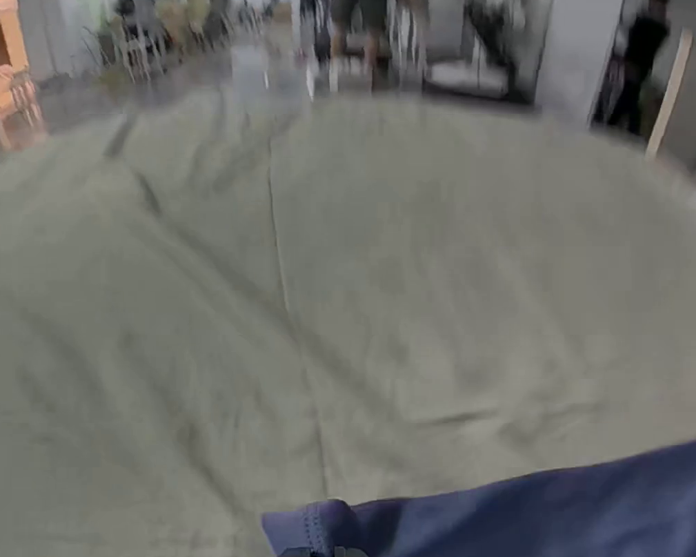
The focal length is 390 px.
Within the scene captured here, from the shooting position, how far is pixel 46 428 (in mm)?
189

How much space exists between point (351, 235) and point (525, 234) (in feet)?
0.670

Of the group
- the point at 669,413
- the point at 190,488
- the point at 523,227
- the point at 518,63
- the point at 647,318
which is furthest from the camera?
the point at 518,63

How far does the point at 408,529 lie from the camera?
0.519 feet

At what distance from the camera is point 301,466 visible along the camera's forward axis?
0.192 m

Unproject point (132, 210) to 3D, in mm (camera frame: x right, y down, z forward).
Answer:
(-237, -88, 402)

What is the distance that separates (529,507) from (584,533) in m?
0.040

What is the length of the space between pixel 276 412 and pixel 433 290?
16.8 centimetres

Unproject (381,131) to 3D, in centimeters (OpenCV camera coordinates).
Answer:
(5.9, -25.6, 66.1)

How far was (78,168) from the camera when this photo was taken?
0.529 meters

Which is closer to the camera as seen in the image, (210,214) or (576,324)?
(576,324)

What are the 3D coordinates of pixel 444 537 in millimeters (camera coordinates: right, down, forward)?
(49, 120, 155)

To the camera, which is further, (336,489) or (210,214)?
(210,214)

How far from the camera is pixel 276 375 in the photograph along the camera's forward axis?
0.783ft

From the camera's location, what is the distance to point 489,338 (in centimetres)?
28.5

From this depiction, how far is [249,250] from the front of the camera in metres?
0.345

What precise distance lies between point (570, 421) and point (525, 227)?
263mm

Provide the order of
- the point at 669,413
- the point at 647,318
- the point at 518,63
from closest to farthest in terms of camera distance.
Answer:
the point at 669,413 → the point at 647,318 → the point at 518,63

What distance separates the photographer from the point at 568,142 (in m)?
0.846

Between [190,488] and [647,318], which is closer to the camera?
[190,488]

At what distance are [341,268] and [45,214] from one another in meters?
0.393

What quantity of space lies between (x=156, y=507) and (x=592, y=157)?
99.9 cm

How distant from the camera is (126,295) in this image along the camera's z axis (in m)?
0.288
